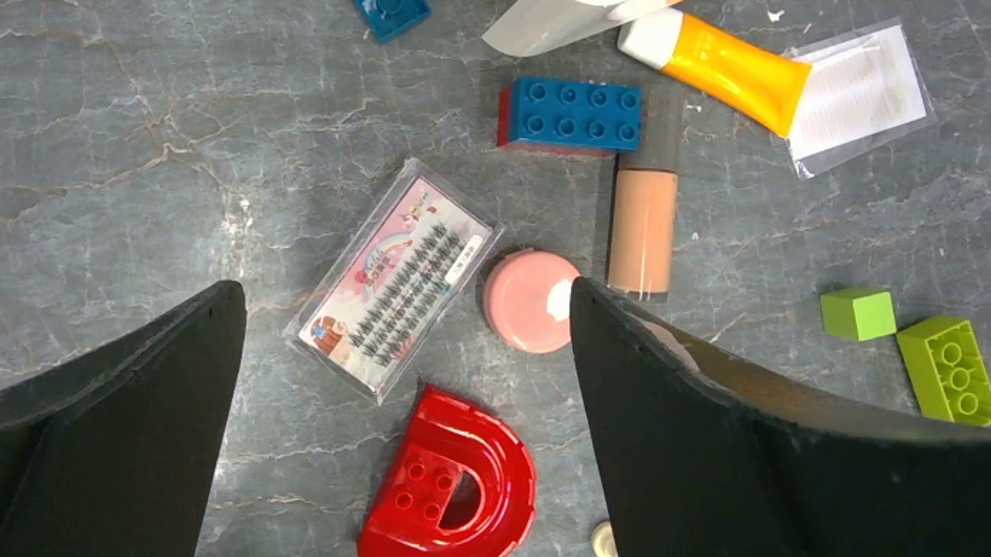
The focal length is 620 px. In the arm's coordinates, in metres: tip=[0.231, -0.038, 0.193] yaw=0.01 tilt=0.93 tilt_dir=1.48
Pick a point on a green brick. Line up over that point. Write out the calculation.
Green brick: at (950, 379)
Spot straight below the gripper: (363, 264)
Error right in the image ≈ 0.343 m
Error up in the image ≈ -0.072 m
Image right, in the arm's axes = (cos(yaw), sin(yaw)) = (cos(0.01), sin(0.01)) = (1.000, 0.010)
Image up, in the arm's axes = (-sin(yaw), cos(yaw)) = (-0.010, 1.000)
Move = error right × image right + error up × image up = 0.343 × (1.000, 0.010) + (-0.072) × (-0.010, 1.000) = (0.344, -0.069) m
Target = tip + move = (0.231, -0.038) + (0.344, -0.069) = (0.575, -0.107) m
Length of the move = √(0.344² + (-0.069)²) = 0.351 m
Lined up to begin with (within 0.02 m)? 0.351 ≥ 0.02, so no
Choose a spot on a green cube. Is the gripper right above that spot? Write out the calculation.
Green cube: at (857, 308)
Spot straight below the gripper: (363, 264)
Error right in the image ≈ 0.279 m
Error up in the image ≈ -0.029 m
Image right, in the arm's axes = (cos(yaw), sin(yaw)) = (cos(0.01), sin(0.01)) = (1.000, 0.010)
Image up, in the arm's axes = (-sin(yaw), cos(yaw)) = (-0.010, 1.000)
Move = error right × image right + error up × image up = 0.279 × (1.000, 0.010) + (-0.029) × (-0.010, 1.000) = (0.279, -0.026) m
Target = tip + move = (0.231, -0.038) + (0.279, -0.026) = (0.510, -0.064) m
Length of the move = √(0.279² + (-0.026)²) = 0.280 m
Lined up (within 0.02 m)? 0.280 ≥ 0.02, so no
